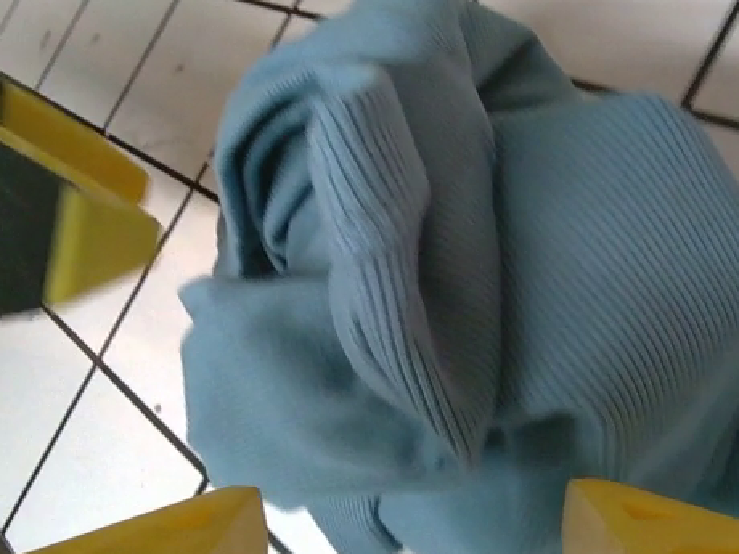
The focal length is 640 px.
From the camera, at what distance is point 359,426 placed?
0.378 feet

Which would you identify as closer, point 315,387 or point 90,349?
point 315,387

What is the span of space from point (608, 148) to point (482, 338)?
0.045m

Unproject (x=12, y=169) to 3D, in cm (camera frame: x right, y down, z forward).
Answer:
(-8.6, -2.6, 15.7)

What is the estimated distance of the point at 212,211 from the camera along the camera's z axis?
30.6cm

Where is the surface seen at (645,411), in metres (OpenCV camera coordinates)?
(0.048, 0.024, 0.108)

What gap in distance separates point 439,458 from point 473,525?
0.024m

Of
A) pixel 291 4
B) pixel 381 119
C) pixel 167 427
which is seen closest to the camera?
pixel 381 119

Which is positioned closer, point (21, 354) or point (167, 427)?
point (167, 427)

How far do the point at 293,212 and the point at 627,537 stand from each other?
94 millimetres

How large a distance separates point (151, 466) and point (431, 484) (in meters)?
0.201

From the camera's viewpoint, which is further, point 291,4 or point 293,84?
point 291,4

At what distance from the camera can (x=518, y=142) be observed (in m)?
0.131

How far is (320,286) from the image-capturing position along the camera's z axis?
121 millimetres

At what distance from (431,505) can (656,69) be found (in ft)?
0.536

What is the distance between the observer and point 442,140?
121 millimetres

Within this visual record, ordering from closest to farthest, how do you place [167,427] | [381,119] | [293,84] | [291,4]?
[381,119]
[293,84]
[167,427]
[291,4]

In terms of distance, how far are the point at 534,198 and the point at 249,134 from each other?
0.204 feet

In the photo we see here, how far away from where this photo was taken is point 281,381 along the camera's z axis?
11.9 centimetres

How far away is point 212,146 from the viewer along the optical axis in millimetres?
319

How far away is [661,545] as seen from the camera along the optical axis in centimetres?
6.8

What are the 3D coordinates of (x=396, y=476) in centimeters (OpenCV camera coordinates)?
(0.5, 3.6, 11.5)

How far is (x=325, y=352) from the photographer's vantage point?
4.67 inches
